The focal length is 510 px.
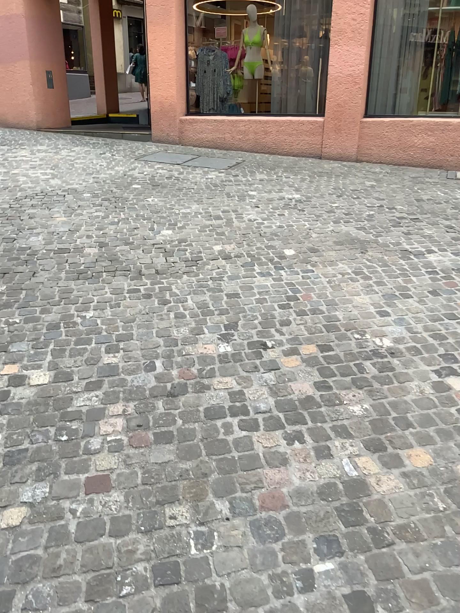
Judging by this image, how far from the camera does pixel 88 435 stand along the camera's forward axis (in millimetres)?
2123

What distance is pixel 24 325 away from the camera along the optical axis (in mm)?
2939

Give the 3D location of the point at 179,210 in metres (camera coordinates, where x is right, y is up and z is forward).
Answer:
(-0.47, 0.85, 4.89)

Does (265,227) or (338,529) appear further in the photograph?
(265,227)

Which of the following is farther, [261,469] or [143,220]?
[143,220]

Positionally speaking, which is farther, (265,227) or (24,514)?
(265,227)

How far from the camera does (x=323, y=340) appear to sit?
9.23 ft

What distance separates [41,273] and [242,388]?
1930mm

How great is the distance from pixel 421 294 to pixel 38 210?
3470 millimetres

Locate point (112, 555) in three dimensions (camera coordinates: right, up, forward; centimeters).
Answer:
(-37, -82, 163)

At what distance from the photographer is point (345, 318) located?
3033 mm

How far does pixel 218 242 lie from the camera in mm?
4188

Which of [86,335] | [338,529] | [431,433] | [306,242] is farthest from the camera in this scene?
[306,242]

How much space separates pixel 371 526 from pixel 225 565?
511 millimetres

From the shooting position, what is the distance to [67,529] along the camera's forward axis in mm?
1710

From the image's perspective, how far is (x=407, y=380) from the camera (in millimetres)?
2479

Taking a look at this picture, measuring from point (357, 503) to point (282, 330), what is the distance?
1232 millimetres

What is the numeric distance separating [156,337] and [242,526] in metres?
1.31

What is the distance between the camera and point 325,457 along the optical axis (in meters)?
2.02

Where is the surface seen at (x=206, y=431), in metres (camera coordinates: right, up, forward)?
(-0.10, -0.55, 2.15)

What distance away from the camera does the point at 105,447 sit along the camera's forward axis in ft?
6.77

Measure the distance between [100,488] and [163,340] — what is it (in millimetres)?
1052

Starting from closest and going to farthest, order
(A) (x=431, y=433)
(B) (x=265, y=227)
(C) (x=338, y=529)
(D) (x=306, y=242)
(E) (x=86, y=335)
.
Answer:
1. (C) (x=338, y=529)
2. (A) (x=431, y=433)
3. (E) (x=86, y=335)
4. (D) (x=306, y=242)
5. (B) (x=265, y=227)
